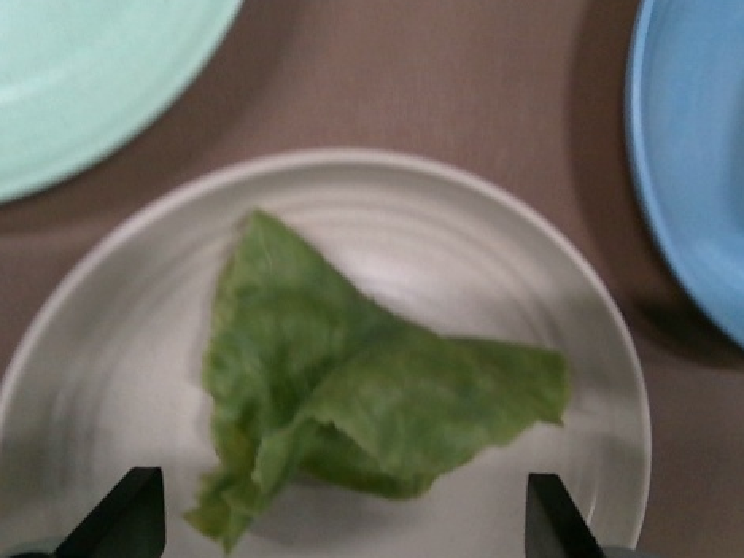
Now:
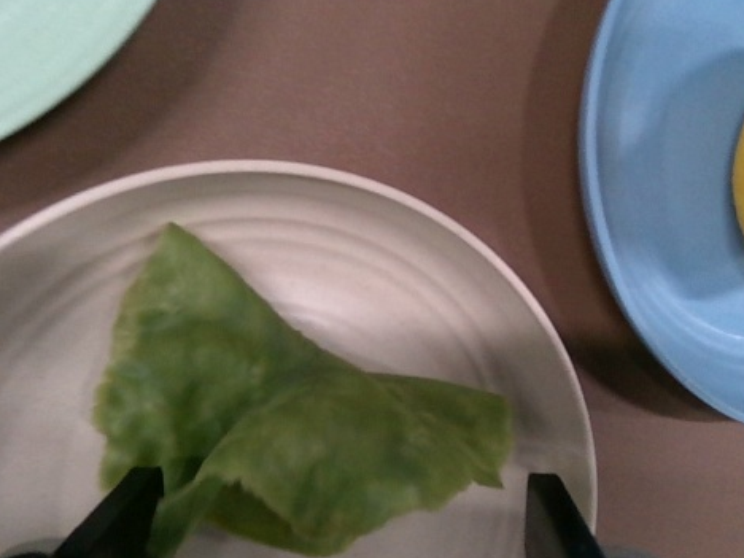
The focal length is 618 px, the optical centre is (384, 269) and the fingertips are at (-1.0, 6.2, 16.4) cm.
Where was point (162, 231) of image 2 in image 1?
[250, 216]
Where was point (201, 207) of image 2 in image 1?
[281, 194]
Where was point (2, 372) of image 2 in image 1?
[121, 347]
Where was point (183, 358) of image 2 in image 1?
[274, 325]
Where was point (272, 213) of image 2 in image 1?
[344, 197]
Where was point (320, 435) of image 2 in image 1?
[398, 383]
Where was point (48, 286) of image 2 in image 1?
[156, 270]
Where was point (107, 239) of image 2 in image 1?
[203, 225]
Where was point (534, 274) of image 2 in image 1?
[587, 239]
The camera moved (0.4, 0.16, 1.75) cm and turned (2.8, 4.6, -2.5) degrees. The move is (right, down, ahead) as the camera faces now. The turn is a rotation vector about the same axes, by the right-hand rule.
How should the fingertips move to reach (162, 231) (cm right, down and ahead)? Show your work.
In image 1: (250, 216)
Lens distortion: small
Corrected for the turn = (250, 216) rotated by (-2.8, -4.6, 2.5) degrees = (199, 239)
Disparity in x = 199 - 162 = 37 px
Pixels from centre = 199 - 384 = -185 px
Depth = (focal length · move right - pixels from centre · move ahead) / disparity = (618 · 0.4 - (-185) · 1.75) / 37 = (247.2 - (-323.75)) / 37 = 570.95 / 37 = 15.4 cm
Right of the camera = (x - centre x) · depth / focal length = (162 - 384) · 15.4 / 618 = -5.5 cm
Down from the camera = (y - centre y) · depth / focal length = (231 - 269) · 15.4 / 618 = -0.9 cm
From the fingertips = (right, down, depth) - fingertips = (-5.5, -0.9, 15.4) - (-1.0, 6.2, 16.4) = (-4.5, -7.1, -1.0) cm
Between the fingers? no
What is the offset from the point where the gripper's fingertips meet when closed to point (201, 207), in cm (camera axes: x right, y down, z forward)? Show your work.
In image 1: (281, 194)
Lens distortion: small
Corrected for the turn = (281, 194) rotated by (-2.8, -4.6, 2.5) degrees = (233, 218)
Disparity in x = 233 - 201 = 32 px
Pixels from centre = 233 - 384 = -151 px
Depth = (focal length · move right - pixels from centre · move ahead) / disparity = (618 · 0.4 - (-151) · 1.75) / 32 = (247.2 - (-264.25)) / 32 = 511.45 / 32 = 16.0 cm
Right of the camera = (x - centre x) · depth / focal length = (201 - 384) · 16.0 / 618 = -4.7 cm
Down from the camera = (y - centre y) · depth / focal length = (207 - 269) · 16.0 / 618 = -1.6 cm
From the fingertips = (right, down, depth) - fingertips = (-4.7, -1.6, 16.0) - (-1.0, 6.2, 16.4) = (-3.7, -7.8, -0.4) cm
Between the fingers? no
